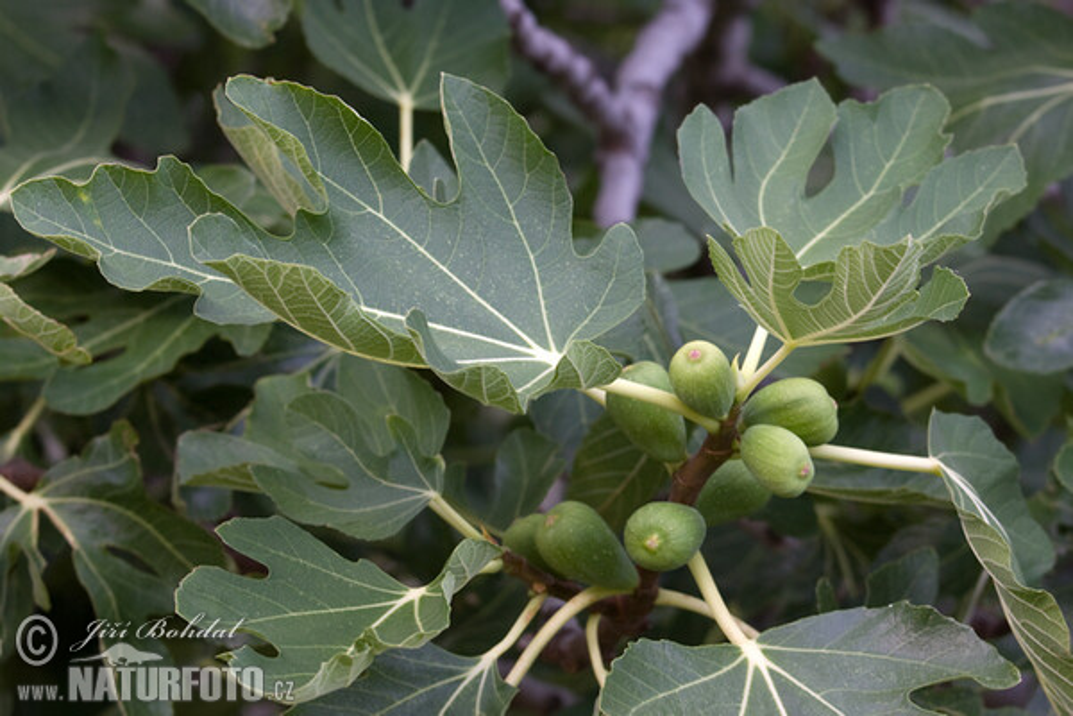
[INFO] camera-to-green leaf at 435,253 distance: 58.7 centimetres
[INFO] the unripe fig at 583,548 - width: 2.4 centimetres
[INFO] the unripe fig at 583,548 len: 4.0 centimetres
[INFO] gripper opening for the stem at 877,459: 0.5 centimetres
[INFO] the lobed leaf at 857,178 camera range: 64.7 centimetres
